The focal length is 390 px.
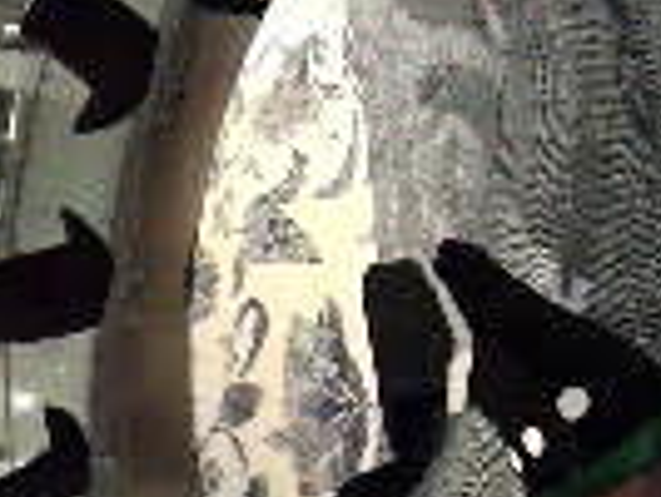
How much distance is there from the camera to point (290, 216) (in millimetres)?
262

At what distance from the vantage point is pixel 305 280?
0.244 metres

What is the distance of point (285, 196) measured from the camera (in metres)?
0.269

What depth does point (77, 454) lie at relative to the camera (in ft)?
7.451

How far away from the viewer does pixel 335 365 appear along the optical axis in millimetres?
214

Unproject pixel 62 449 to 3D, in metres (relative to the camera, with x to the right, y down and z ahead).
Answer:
(-2.006, 1.457, 2.191)

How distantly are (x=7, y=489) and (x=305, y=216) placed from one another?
303.4cm

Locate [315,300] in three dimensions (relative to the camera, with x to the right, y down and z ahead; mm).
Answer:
(-9, 32, 235)

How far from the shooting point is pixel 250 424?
26.4 cm

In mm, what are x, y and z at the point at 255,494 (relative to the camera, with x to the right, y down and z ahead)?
(-53, 183, 245)

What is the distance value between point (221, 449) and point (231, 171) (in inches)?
9.58

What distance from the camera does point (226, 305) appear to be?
31.2 centimetres

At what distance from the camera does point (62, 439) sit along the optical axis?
88.39 inches

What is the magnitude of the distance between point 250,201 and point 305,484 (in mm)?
213

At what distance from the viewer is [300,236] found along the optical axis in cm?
25.3

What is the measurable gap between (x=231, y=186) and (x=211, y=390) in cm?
18.2
